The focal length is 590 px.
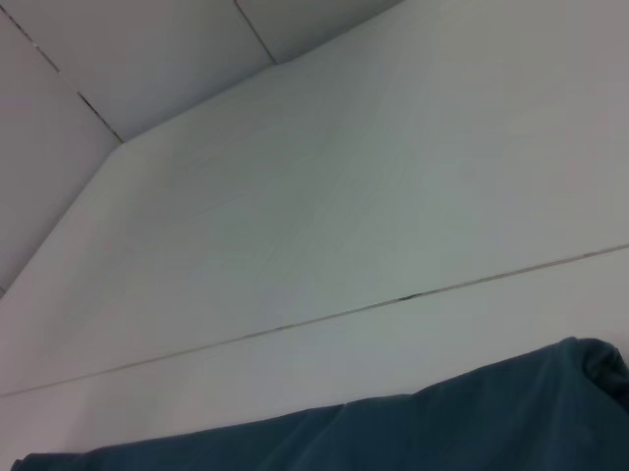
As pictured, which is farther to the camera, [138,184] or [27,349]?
[138,184]

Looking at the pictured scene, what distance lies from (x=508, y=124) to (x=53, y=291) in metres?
0.638

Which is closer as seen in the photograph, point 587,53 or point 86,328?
point 587,53

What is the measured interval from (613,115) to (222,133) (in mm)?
596

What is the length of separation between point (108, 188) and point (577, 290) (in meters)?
0.867

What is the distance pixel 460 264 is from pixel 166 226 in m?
0.462

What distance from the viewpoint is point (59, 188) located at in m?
1.074

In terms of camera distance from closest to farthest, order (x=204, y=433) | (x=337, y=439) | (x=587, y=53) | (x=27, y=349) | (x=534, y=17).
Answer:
(x=337, y=439) < (x=204, y=433) < (x=587, y=53) < (x=534, y=17) < (x=27, y=349)

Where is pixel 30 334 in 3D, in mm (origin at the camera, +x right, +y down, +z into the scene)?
(-365, 122, 758)

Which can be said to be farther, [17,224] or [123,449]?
[17,224]

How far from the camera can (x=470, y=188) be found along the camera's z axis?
1.497 ft

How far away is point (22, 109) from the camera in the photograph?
41.03 inches

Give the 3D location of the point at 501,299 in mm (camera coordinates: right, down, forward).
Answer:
(108, 37, 358)

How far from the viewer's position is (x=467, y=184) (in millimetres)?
461

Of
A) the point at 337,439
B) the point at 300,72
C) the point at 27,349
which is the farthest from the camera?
the point at 300,72

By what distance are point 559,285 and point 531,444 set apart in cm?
10.0

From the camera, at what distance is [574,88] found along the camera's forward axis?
18.75 inches

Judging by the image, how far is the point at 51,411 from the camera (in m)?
0.583

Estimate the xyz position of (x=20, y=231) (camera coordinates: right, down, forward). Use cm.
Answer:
(-49.8, -1.1, 99.7)

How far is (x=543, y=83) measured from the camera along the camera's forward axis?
50.5 centimetres

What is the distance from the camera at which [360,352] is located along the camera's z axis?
393 mm

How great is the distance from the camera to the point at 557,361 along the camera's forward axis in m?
0.296

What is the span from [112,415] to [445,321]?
0.307 metres
